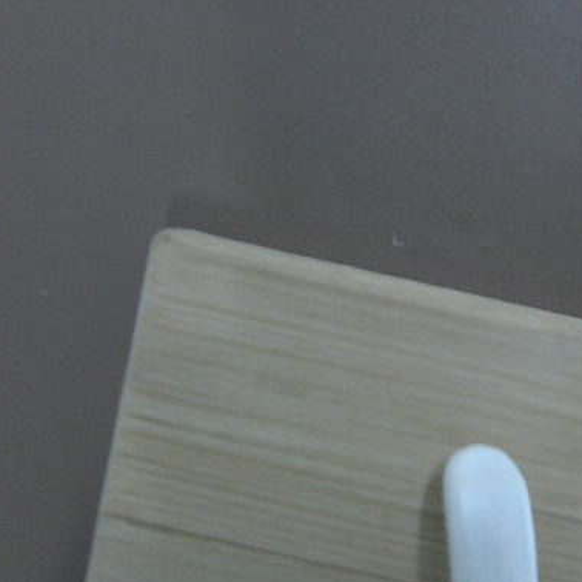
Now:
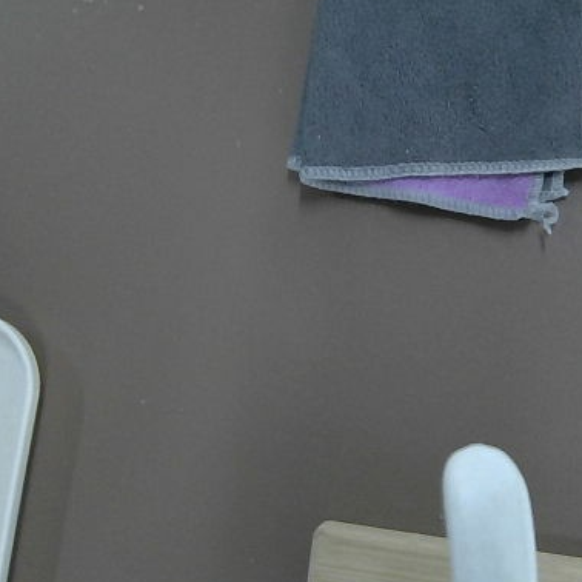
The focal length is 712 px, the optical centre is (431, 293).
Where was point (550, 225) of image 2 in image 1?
out of view
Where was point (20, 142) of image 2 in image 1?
out of view
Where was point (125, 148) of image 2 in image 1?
out of view
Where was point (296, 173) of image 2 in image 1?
out of view
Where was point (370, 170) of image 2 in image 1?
out of view
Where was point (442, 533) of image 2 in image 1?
[396, 272]
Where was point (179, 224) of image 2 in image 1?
out of view
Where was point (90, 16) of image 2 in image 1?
out of view
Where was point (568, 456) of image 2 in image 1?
out of view
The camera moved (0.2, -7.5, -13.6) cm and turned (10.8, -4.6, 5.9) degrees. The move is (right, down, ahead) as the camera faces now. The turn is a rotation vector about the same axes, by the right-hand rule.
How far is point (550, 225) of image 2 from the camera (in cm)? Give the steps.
In image 1: out of view, so can't triangulate
Estimated depth ≈ 31.1 cm
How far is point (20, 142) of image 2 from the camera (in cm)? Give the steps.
In image 1: out of view, so can't triangulate
Estimated depth ≈ 34.3 cm
